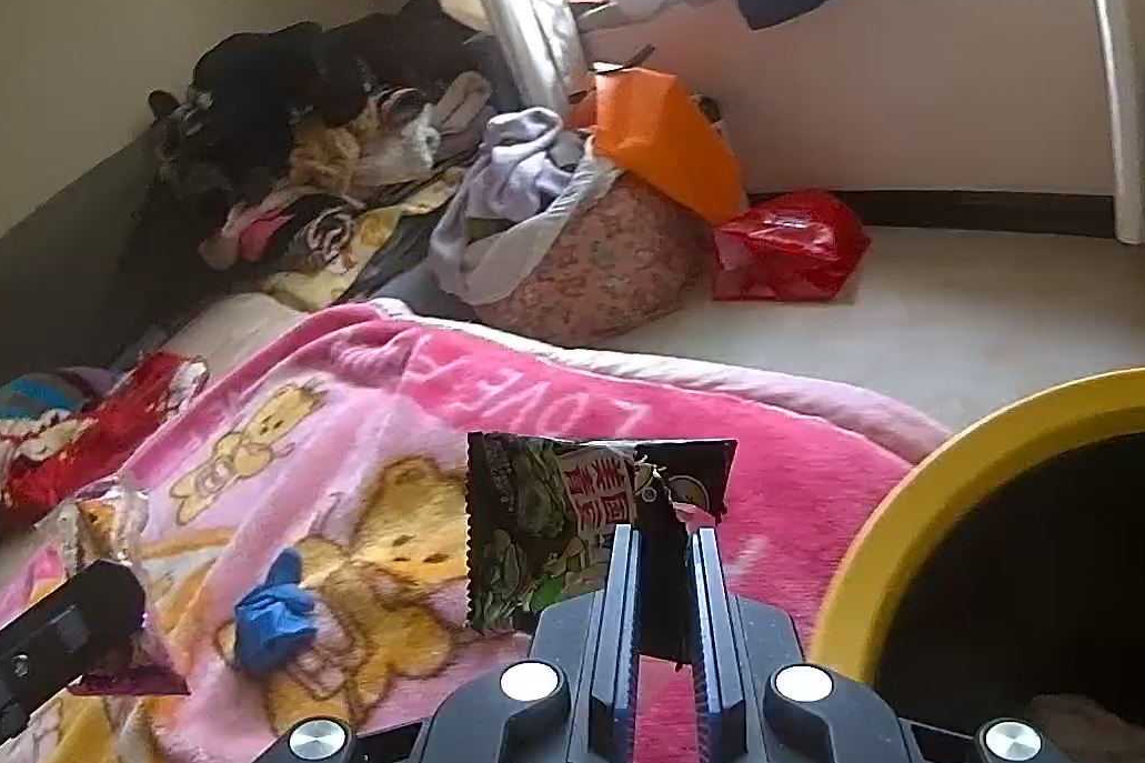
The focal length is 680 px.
Prompt: For someone standing across from the camera and looking straight back at it, is the green snack packet at (548, 505) to the left or right of the blue glove?
Response: left

Prompt: Suppose the camera were aimed squarely at the green snack packet at (548, 505). Which way, left or right, should it pan to center the blue glove?
Response: left

Prompt: Would nudging the camera leftward bring the red bag at (801, 244) closer to the middle of the view?
Response: no

Prompt: Suppose a radar at the camera lens pinged once. Would the echo off the green snack packet at (548, 505) arrive before the echo off the blue glove?
Response: yes

Prompt: Sliding the red bag at (801, 244) straight sideways out of the frame, which way is the longer trip, right or left?
Response: left

